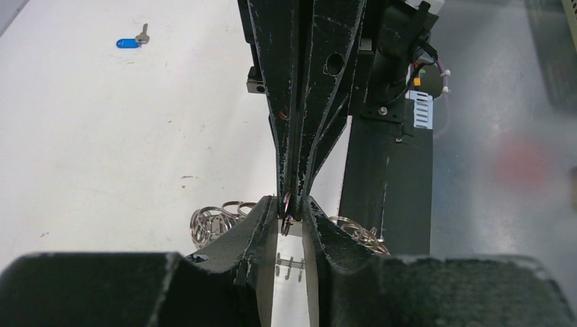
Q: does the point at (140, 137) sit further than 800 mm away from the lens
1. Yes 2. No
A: 2. No
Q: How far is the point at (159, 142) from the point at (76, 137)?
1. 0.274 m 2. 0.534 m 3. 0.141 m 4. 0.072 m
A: 3. 0.141 m
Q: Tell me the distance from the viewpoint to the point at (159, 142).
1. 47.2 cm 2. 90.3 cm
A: 1. 47.2 cm
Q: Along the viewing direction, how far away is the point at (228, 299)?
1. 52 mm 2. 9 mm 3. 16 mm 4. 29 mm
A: 1. 52 mm
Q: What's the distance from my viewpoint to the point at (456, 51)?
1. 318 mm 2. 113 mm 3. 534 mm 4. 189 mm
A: 3. 534 mm
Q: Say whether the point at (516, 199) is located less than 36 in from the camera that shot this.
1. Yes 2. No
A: 1. Yes
